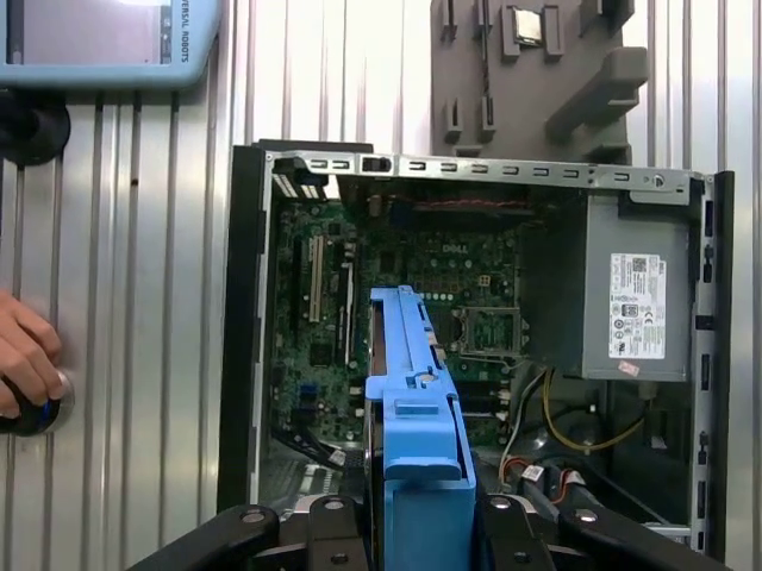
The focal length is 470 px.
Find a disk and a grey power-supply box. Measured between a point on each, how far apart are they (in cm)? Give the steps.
Disk: pixel (417, 405), depth ≈ 12.2 cm
Grey power-supply box: pixel (630, 297), depth ≈ 34.8 cm
Gap in the image plane ≈ 17.9 cm
Depth gap = 34.8 - 12.2 = 22.6 cm
Straight-line distance = √(gap in the image plane² + depth gap²) = √(17.9² + 22.6²) = 28.8 cm
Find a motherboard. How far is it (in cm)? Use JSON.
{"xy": [407, 256], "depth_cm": 48.7}
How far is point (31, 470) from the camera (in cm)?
48.9
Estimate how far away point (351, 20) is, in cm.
51.2
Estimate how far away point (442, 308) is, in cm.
48.5
